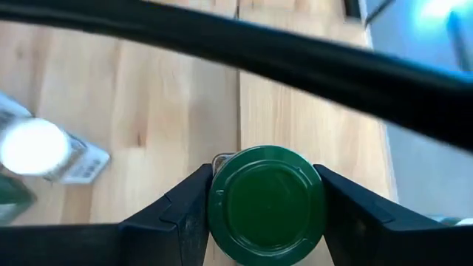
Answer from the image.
(1) If the camera focused exactly on the green-lidded jar at (267, 204), would the white-lidded jar at (33, 148) be blurred because it lies behind the focus or in front of the focus?
Solution: Behind the focus.
(2) If the gripper's shell got scuffed by the white-lidded jar at (33, 148), which side, left or right in the camera's view, would the scuff least likely be on?
Solution: Right.
(3) After rotating the frame by 180°, which direction from the white-lidded jar at (33, 148), right or left, would you look to find the green-lidded jar at (267, 204)?
Solution: Left.
(4) If the robot must leave behind whichever item appears nearer the bottom of the photo, which of the white-lidded jar at (33, 148) or the green-lidded jar at (267, 204) does it take?
Solution: The white-lidded jar.
(5) If a scanner read this picture from top to bottom, which of the white-lidded jar at (33, 148) or the green-lidded jar at (267, 204) would get scanned last?
Solution: The green-lidded jar.
